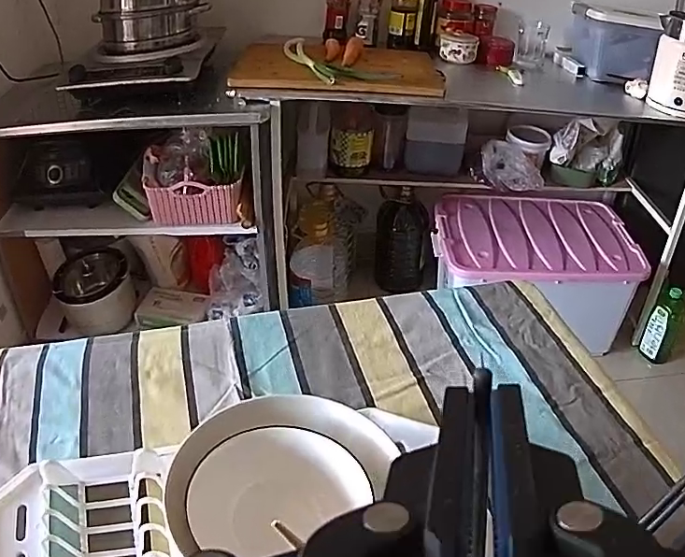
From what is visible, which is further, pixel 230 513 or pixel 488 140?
pixel 488 140

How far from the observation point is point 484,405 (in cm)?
12.0

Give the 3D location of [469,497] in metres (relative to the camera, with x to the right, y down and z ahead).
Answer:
(0.018, 0.034, 0.083)

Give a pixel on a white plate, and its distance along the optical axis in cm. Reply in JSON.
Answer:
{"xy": [264, 490], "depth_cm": 35.6}

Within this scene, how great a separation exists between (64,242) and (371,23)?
3.275 ft

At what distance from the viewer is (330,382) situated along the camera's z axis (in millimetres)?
507

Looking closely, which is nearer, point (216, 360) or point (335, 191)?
point (216, 360)

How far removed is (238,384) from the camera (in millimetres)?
502

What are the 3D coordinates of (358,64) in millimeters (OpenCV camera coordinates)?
(21, -461, 1196)

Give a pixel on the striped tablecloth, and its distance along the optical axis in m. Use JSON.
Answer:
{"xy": [21, 387], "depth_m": 0.485}

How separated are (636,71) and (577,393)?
1118 millimetres

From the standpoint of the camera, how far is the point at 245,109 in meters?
1.08

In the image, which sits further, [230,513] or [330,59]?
[330,59]

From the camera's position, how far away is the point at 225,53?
1408 mm

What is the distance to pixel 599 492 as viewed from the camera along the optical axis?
0.40 meters

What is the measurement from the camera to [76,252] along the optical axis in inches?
57.19

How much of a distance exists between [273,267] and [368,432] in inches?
38.99

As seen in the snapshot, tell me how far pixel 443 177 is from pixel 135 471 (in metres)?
1.26

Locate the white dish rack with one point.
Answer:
(21, 546)

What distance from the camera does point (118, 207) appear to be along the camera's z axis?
1.27m
